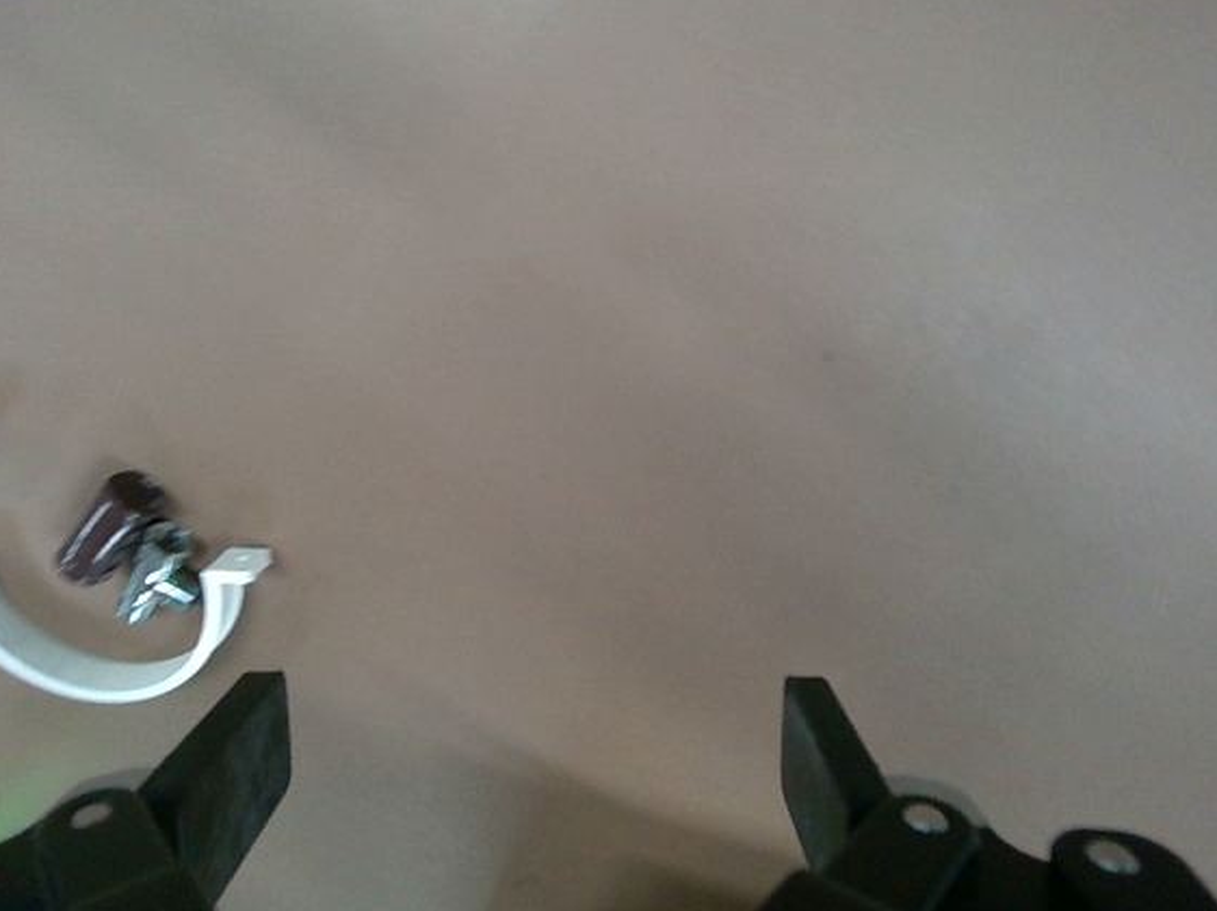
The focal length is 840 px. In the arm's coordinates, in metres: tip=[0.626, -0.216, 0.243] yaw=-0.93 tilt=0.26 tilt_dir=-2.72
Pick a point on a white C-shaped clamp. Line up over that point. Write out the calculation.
White C-shaped clamp: at (68, 671)
Spot straight below the gripper: (594, 363)
Error right in the picture ≈ -0.304 m
Error up in the picture ≈ -0.183 m
Picture right, in the arm's axes = (cos(yaw), sin(yaw)) = (cos(-0.93), sin(-0.93)) = (0.598, -0.802)
Picture up, in the arm's axes = (-sin(yaw), cos(yaw)) = (0.802, 0.598)
Move = error right * picture right + error up * picture up = -0.304 * (0.598, -0.802) + (-0.183) * (0.802, 0.598) = (-0.329, 0.134) m
New position = tip + move = (0.626, -0.216) + (-0.329, 0.134) = (0.297, -0.082) m
Length of the move = sqrt((-0.329)^2 + 0.134^2) = 0.355 m
Lined up before moving (within 0.02 m)? 0.355 >= 0.02, so no
